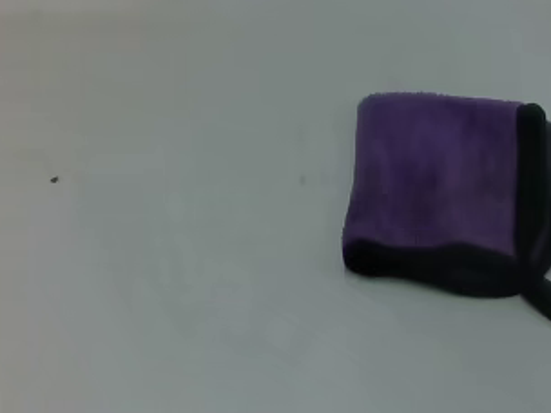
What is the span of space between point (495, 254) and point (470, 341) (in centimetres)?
4.6

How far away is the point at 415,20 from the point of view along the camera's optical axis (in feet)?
2.17

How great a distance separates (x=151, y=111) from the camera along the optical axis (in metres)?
0.63

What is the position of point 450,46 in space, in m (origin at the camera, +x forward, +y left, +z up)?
(0.648, -0.103, 0.094)

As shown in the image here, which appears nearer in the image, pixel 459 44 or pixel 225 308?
pixel 225 308

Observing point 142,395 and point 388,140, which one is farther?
point 388,140

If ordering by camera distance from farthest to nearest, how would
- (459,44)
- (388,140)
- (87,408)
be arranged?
(459,44) → (388,140) → (87,408)

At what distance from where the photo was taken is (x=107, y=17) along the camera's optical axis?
675 mm

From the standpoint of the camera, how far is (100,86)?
64.3 cm

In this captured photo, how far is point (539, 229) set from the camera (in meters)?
0.55

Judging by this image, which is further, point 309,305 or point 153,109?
point 153,109

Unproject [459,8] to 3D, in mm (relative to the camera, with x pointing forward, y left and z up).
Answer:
(665, -111, 120)

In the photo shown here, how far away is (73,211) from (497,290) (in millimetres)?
225

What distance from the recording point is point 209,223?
58.2 centimetres

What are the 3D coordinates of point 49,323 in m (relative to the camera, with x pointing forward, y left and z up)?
(0.553, 0.110, -0.058)

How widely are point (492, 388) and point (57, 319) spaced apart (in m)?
0.22

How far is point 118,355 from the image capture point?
21.25 inches

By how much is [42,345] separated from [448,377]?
19.8cm

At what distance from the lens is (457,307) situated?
544 mm

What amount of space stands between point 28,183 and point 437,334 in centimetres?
23.4

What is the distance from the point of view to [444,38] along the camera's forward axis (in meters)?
0.65

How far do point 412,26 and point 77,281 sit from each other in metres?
0.25

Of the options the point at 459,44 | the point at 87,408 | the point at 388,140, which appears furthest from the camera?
the point at 459,44
